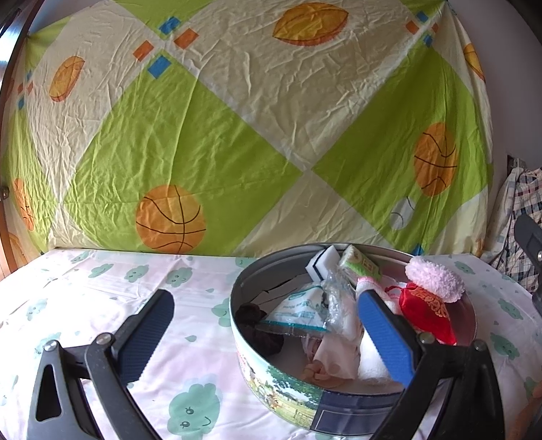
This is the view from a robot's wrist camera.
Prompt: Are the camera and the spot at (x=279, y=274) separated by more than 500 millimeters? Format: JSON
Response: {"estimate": false}

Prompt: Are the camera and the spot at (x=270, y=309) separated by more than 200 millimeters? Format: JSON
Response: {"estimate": true}

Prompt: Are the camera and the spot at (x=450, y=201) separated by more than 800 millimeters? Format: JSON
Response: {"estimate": false}

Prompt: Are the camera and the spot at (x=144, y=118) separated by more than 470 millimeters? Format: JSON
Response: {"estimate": false}

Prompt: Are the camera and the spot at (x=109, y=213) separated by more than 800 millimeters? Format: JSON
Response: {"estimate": false}

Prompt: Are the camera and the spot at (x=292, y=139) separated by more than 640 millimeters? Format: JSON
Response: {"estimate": false}

